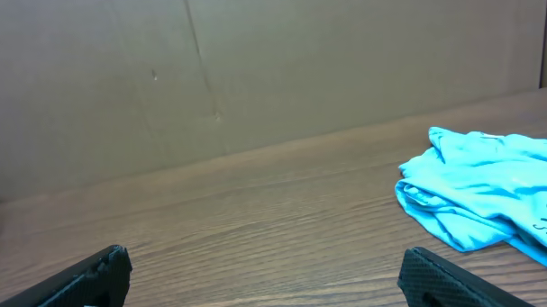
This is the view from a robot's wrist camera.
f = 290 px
In this image, which is closer: pixel (522, 292) or the brown wall located at (250, 66)? Tell me briefly.
Answer: Going with pixel (522, 292).
In this image, which is closer: pixel (523, 82) or pixel (432, 133)? Tell me briefly.
Answer: Going with pixel (432, 133).
In this image, which is closer: pixel (167, 212) or pixel (339, 137)? Tell me briefly.
Answer: Going with pixel (167, 212).
